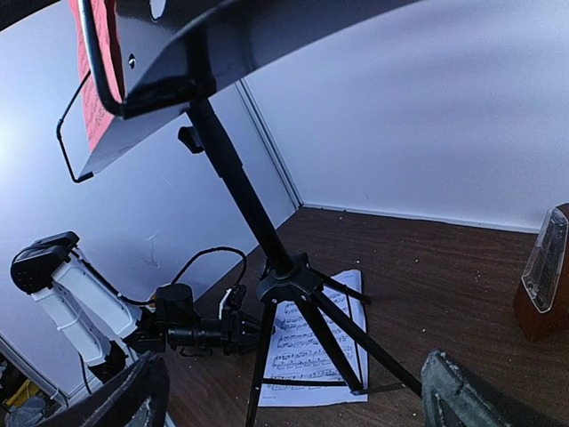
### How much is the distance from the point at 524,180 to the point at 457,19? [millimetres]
about 332mm

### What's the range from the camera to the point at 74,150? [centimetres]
about 62cm

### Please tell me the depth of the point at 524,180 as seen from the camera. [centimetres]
about 47cm

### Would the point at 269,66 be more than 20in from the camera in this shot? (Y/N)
Y

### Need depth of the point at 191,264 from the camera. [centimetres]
about 85cm

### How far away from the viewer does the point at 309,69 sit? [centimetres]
about 70cm

